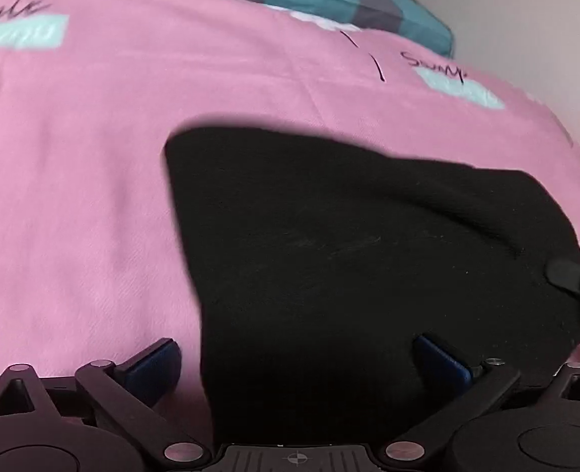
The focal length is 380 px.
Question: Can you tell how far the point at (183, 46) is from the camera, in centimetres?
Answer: Close to 28.3 centimetres.

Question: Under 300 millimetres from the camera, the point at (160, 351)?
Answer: Yes.

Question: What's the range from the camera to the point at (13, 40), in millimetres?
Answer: Close to 216 millimetres.

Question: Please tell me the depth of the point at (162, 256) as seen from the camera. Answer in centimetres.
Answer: 17.0 centimetres, roughly.

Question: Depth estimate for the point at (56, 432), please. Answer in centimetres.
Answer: Roughly 5.7 centimetres from the viewpoint.

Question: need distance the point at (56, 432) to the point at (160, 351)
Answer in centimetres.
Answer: I get 6.2 centimetres.

